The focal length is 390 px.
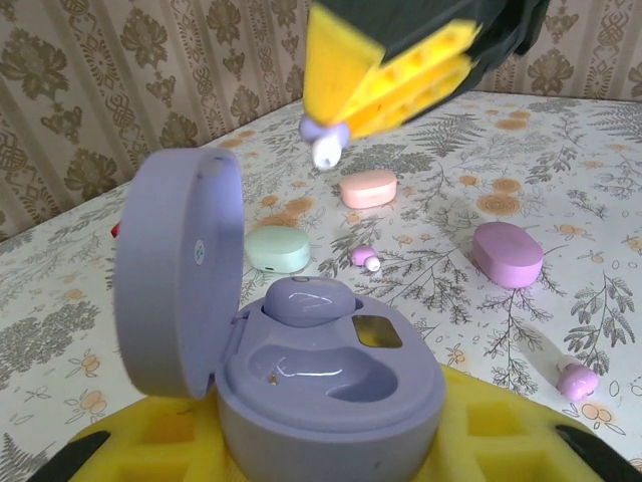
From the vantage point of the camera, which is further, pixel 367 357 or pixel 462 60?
pixel 462 60

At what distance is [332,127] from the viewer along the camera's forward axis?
0.153 metres

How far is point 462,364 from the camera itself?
0.793 feet

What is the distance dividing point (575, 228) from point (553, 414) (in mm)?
330

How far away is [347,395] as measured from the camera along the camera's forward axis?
2.57 inches

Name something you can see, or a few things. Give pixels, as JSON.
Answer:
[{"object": "open purple charging case", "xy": [323, 387]}]

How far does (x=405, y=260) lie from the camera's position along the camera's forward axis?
330 mm

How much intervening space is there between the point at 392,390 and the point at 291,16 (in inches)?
30.97

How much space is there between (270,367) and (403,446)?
0.025m

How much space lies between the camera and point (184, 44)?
56.7cm

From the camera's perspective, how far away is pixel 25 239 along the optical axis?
17.30 inches

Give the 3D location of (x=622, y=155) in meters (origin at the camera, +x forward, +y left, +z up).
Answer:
(0.430, -0.332, 0.096)

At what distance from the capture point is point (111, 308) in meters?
0.326

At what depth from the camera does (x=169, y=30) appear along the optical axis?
1.783 ft

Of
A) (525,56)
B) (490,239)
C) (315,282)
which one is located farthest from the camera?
(525,56)

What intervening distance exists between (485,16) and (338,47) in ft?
0.164

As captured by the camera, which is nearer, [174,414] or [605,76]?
[174,414]

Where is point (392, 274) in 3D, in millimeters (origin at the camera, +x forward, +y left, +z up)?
(317, -55, -27)
